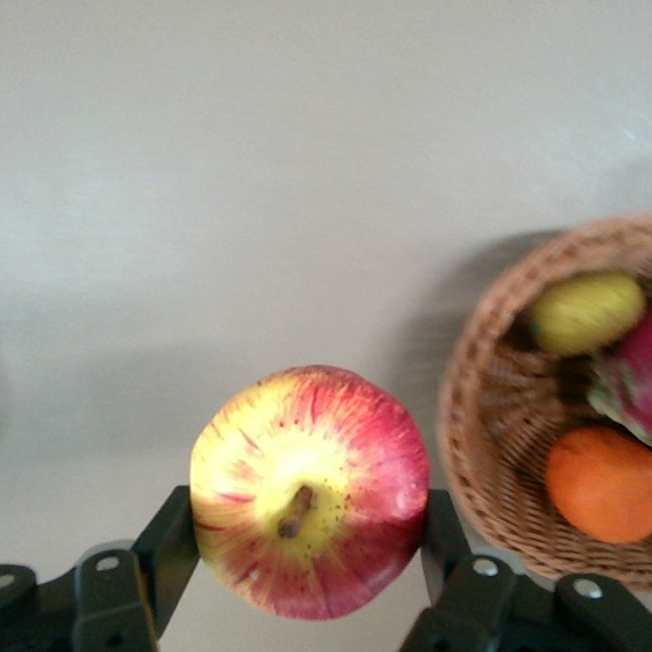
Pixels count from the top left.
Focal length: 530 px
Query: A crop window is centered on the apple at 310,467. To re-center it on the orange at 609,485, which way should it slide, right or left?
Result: right
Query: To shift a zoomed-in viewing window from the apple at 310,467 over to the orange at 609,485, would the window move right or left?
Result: right
